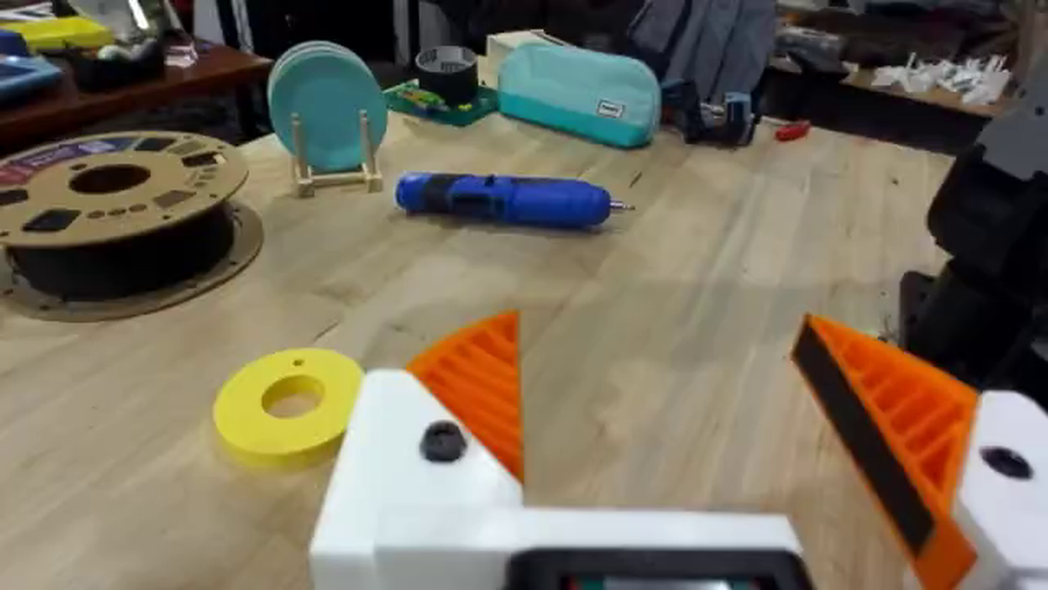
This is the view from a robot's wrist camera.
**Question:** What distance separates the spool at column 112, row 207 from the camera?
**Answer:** 43 centimetres

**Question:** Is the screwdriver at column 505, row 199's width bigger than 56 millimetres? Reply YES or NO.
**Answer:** NO

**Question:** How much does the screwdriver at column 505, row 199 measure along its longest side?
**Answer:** 21 centimetres

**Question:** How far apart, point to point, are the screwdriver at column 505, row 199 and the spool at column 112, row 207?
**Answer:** 31 centimetres

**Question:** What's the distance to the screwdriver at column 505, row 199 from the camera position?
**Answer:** 56 centimetres

